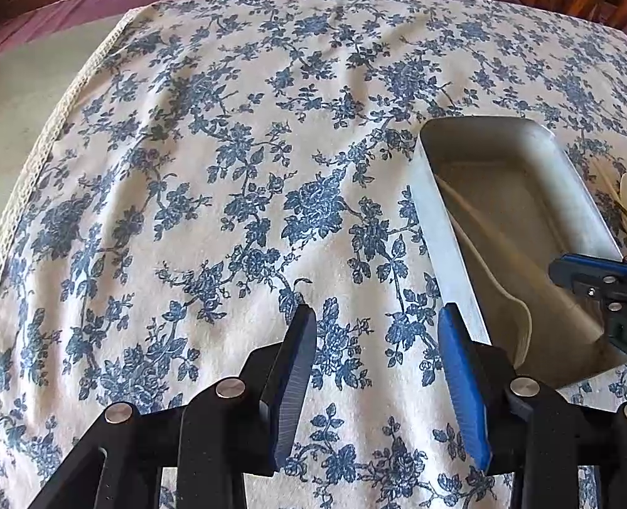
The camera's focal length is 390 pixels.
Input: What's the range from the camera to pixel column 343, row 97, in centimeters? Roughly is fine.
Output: Estimated at 36 cm.
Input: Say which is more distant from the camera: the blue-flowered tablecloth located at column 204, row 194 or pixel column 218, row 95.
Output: Pixel column 218, row 95, I'd say.
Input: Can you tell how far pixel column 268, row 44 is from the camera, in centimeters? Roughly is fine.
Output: The depth is 43 cm.
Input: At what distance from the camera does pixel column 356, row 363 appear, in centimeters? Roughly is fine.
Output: Its depth is about 23 cm.
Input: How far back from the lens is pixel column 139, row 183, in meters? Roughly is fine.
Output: Maybe 0.31 m.
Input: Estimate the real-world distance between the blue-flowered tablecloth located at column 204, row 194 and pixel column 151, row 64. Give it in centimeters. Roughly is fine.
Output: 25 cm
